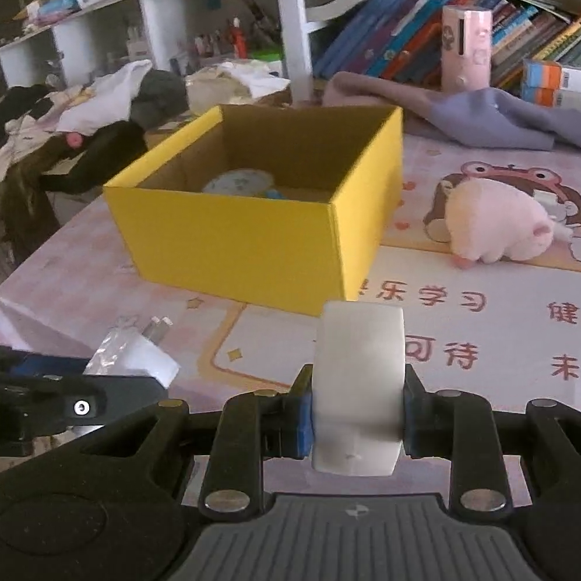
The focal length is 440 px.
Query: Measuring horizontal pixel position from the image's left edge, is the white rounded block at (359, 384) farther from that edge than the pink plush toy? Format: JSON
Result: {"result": "no"}
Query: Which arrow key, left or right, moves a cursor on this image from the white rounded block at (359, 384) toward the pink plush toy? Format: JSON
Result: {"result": "right"}
